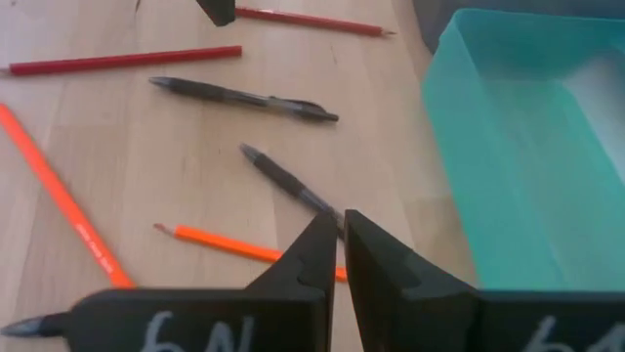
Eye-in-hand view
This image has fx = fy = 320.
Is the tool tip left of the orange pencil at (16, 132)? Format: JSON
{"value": false}
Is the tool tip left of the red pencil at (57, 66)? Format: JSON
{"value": false}
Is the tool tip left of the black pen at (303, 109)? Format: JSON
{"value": false}
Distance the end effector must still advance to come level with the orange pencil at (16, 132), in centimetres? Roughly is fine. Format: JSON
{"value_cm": 10}
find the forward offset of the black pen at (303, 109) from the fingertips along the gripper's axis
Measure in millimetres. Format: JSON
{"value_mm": 152}
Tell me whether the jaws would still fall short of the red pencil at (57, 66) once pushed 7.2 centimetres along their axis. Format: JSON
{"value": true}
